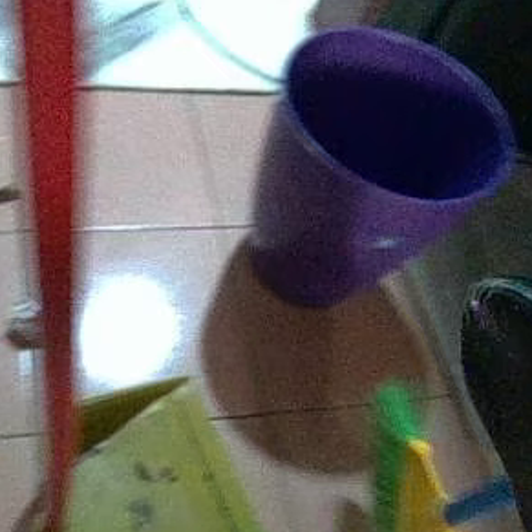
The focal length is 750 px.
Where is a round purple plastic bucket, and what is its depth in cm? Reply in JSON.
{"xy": [337, 218], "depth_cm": 82.1}
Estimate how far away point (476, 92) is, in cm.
88.3
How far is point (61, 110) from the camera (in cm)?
23.7
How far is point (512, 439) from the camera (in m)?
0.09
